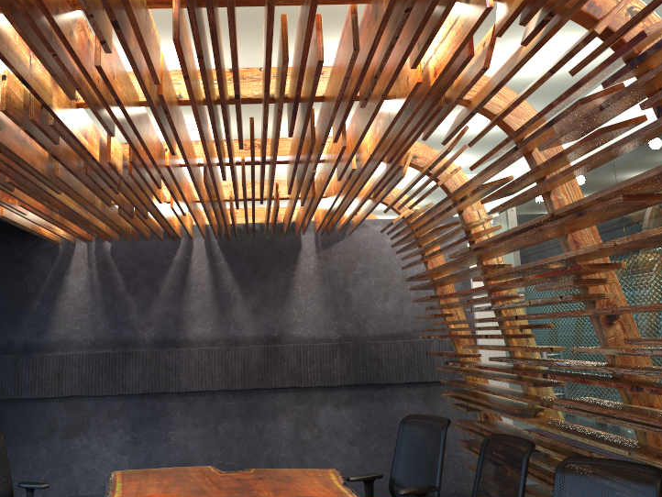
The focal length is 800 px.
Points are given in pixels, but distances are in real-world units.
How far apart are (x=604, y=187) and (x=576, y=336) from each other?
1.46 metres

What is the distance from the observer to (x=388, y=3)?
8.81 feet

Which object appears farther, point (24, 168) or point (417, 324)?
point (417, 324)

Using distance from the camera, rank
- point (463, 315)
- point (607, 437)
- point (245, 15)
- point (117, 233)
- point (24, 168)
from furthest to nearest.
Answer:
point (117, 233) > point (463, 315) > point (24, 168) > point (607, 437) > point (245, 15)

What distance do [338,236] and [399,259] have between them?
0.73 meters

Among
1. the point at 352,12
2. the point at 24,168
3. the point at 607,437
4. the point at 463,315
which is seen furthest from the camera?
the point at 463,315

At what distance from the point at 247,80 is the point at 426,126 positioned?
1020 millimetres

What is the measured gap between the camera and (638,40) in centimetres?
270

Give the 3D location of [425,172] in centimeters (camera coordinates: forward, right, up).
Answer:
(549, 64, 51)

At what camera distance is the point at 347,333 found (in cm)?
916

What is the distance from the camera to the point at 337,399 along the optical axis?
29.8ft

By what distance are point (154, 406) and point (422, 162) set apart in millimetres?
4492

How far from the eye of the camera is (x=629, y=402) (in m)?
4.32

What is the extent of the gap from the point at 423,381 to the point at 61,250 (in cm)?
424

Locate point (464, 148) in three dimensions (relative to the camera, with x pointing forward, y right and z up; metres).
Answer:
(5.16, 0.85, 0.64)

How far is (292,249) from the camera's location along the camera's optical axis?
9208 millimetres

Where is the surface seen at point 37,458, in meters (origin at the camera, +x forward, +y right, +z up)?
(8.73, -3.10, -2.18)

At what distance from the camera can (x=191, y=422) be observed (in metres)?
8.92

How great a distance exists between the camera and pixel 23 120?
12.9 feet

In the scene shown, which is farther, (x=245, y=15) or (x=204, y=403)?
(x=204, y=403)

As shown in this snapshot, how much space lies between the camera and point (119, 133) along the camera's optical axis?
264 inches

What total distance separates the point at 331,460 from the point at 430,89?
20.0 feet

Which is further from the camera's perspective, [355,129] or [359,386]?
[359,386]
